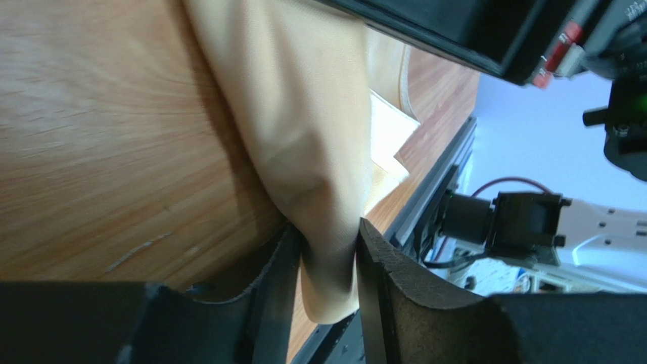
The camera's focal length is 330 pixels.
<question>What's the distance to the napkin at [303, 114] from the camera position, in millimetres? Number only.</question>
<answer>105</answer>
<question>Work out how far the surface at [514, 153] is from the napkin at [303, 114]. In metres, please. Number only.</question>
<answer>0.701</answer>
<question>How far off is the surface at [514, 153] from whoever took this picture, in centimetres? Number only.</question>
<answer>68.2</answer>
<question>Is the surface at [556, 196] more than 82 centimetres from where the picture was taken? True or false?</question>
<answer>false</answer>
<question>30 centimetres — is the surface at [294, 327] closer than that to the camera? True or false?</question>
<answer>true</answer>
